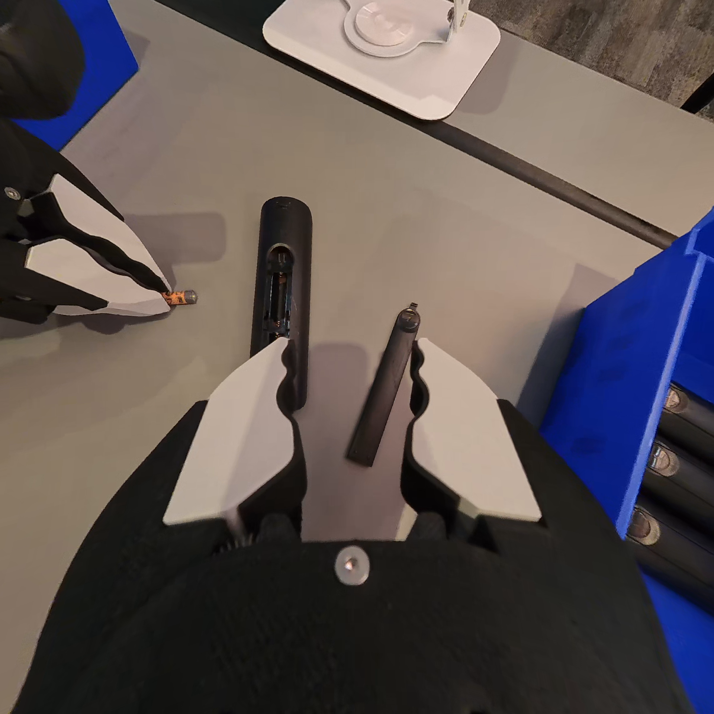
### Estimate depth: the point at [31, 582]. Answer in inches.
7.8 inches

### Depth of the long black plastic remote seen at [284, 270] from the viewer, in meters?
0.237 meters

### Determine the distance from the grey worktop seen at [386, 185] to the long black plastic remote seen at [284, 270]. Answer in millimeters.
134 millimeters

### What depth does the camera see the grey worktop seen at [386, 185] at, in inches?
11.1 inches

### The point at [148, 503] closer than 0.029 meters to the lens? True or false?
False

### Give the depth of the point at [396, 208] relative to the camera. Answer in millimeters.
276 millimeters

